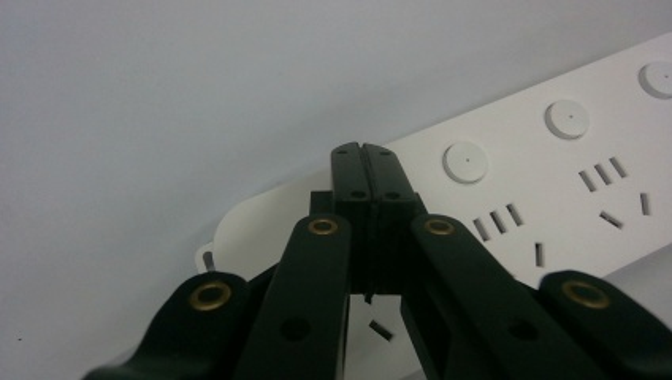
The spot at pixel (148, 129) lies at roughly 6 in from the camera.
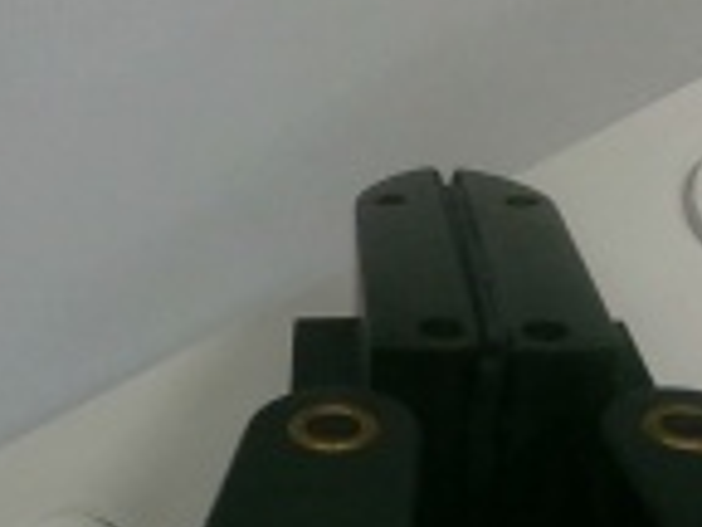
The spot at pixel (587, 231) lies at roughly 5 in from the camera.
